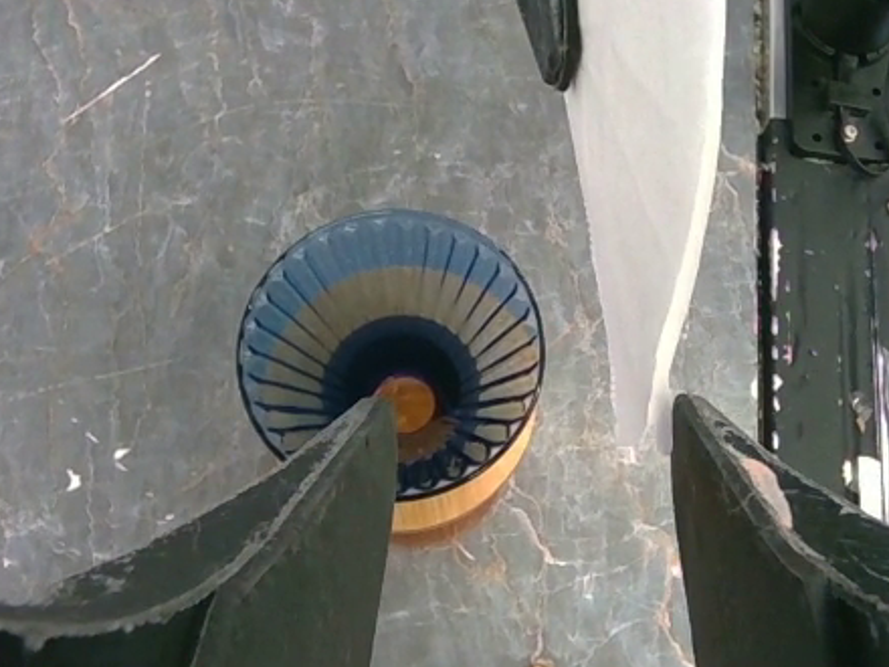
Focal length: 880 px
Counting only the direction the gripper points, the filter at <392, 314> is ahead of the jaw tips by 4.9in.
The left/right gap between the gripper fingers and the filter at <392, 314> measures 2.1in to the left.
